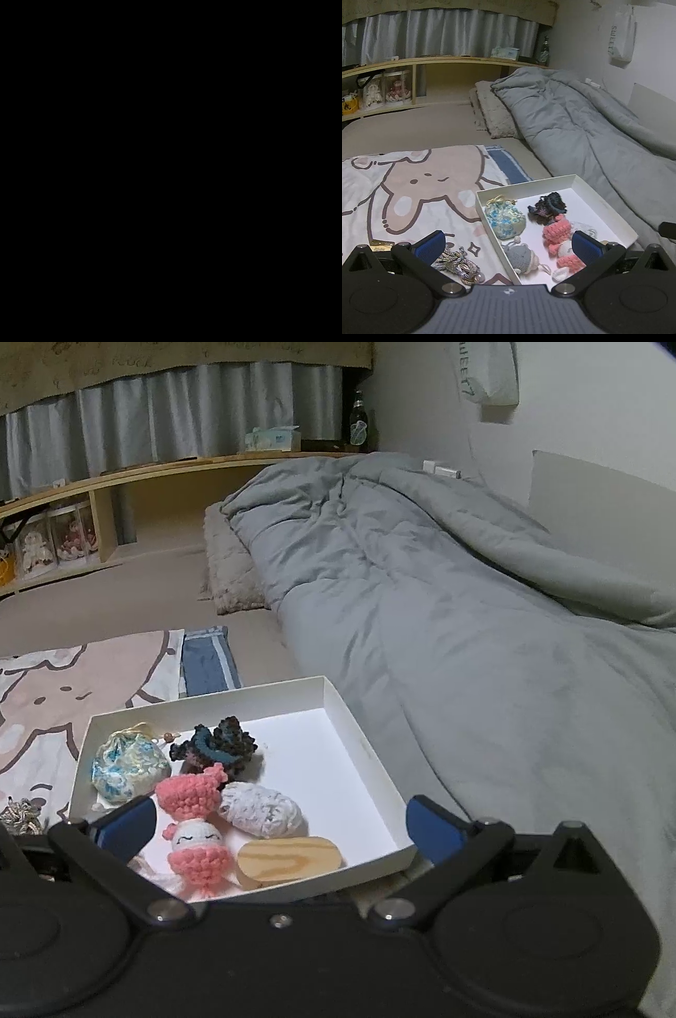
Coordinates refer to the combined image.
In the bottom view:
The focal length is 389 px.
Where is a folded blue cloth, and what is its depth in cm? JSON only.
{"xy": [206, 659], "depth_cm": 63.1}
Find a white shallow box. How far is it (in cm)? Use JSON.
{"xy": [359, 737], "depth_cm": 42.0}
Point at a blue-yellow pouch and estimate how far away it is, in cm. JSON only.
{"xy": [128, 771], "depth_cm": 40.3}
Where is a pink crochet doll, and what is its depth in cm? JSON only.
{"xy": [195, 823], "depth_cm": 32.4}
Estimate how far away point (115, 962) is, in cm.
4.1
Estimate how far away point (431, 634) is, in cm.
42.1
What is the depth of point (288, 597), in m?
0.669
